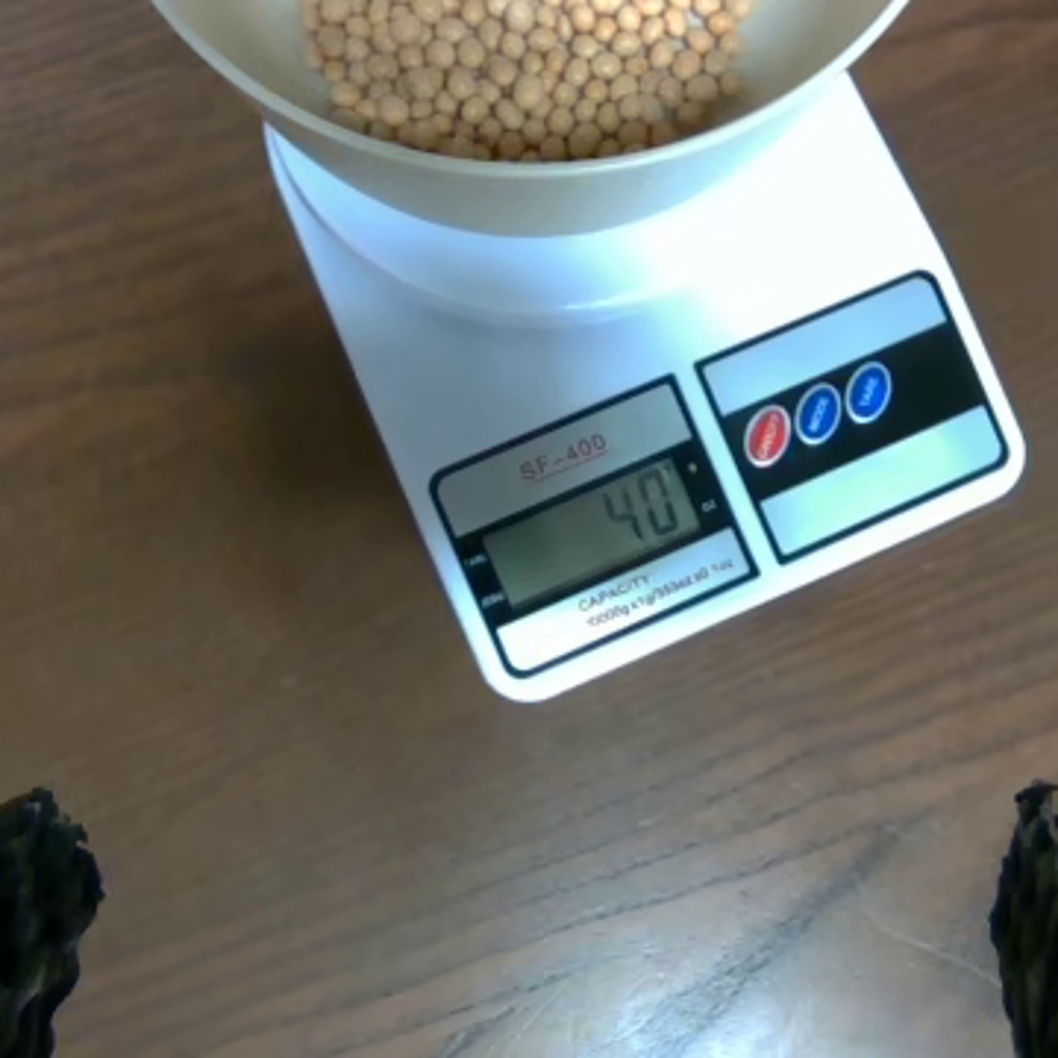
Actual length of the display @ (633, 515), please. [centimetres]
5.1 centimetres
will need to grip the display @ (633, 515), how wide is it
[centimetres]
1.9 centimetres
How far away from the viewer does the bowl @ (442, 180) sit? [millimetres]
168 millimetres
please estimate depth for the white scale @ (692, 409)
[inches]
9.6 inches
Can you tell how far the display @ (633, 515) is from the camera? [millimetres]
241 millimetres
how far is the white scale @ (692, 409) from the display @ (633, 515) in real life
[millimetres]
31 millimetres
